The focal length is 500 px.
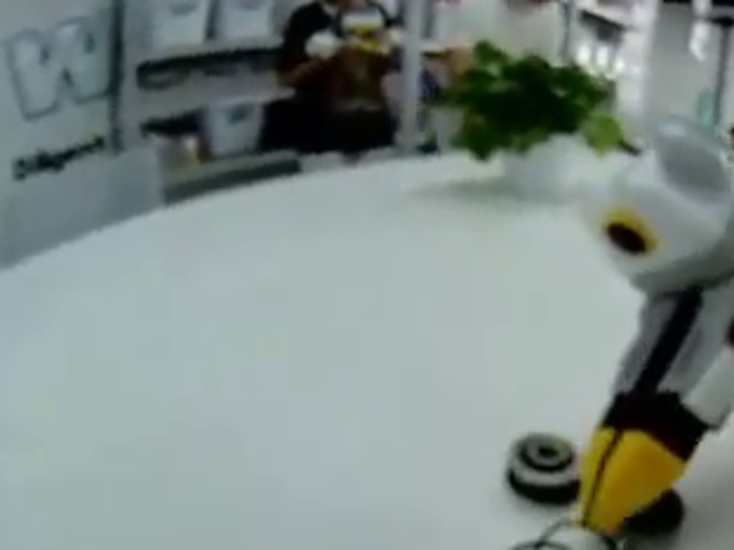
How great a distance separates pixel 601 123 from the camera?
834 mm

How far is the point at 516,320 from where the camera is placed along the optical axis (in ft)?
1.406

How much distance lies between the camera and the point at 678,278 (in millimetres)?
203

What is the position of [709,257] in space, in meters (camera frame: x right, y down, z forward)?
(0.144, -0.014, 0.179)

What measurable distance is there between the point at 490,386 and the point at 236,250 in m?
0.478

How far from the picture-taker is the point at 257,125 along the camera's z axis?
7.883 feet

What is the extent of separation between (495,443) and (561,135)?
728 mm

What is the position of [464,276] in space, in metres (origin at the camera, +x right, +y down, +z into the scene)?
(0.106, 0.001, 0.538)

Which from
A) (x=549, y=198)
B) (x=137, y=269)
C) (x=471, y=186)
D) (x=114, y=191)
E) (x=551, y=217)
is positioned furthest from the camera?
(x=114, y=191)

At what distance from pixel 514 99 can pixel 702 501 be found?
2.551ft

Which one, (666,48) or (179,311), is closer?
(179,311)

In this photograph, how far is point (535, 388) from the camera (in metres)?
0.328

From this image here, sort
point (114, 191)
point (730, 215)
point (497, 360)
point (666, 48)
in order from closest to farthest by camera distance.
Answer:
point (730, 215)
point (497, 360)
point (114, 191)
point (666, 48)

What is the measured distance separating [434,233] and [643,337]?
1.577 ft

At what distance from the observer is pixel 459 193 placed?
953mm

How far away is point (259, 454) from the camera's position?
293 mm

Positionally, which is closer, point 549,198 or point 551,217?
point 551,217

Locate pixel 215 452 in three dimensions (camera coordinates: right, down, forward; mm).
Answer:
(-103, 106, 300)

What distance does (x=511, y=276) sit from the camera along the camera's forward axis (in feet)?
1.746

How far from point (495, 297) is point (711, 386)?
0.323 metres

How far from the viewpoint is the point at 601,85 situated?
81.3 centimetres

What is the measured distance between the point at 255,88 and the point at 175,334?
2404mm

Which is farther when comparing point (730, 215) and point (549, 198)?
point (549, 198)
